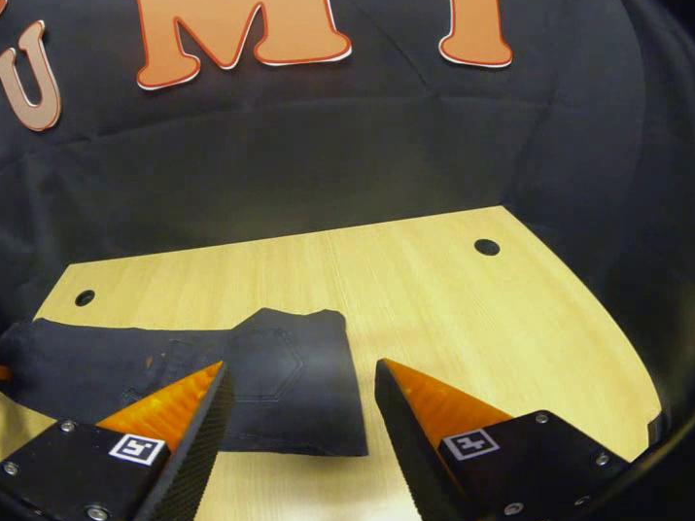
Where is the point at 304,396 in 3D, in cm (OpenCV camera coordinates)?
(-4.5, 18.6, 34.1)

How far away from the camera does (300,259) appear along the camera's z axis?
59.0 cm

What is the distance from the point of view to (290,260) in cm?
58.5

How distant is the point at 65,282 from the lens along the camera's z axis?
1.705 feet

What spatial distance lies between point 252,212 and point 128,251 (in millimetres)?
330

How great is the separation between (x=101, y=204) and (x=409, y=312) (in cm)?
64.2

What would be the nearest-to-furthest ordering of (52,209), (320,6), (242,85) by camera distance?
(320,6), (242,85), (52,209)

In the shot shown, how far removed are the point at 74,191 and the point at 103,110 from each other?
22.3cm

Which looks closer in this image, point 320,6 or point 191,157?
point 320,6

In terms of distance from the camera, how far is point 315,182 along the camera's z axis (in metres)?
0.558

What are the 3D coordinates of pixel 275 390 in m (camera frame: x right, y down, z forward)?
(-0.081, 0.182, 0.344)

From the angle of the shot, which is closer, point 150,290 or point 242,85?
point 242,85

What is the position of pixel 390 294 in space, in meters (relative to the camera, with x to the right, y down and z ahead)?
(0.071, 0.063, 0.508)

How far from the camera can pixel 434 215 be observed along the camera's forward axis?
696 millimetres

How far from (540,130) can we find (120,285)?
40.03 inches

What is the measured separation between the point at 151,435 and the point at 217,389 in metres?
0.045

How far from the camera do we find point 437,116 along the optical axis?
49.2 cm

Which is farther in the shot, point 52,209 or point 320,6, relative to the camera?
point 52,209

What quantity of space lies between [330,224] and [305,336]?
0.308 m

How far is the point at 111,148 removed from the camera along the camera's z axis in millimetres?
413

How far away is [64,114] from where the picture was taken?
332mm

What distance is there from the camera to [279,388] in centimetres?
34.6

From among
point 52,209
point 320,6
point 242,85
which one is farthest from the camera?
point 52,209
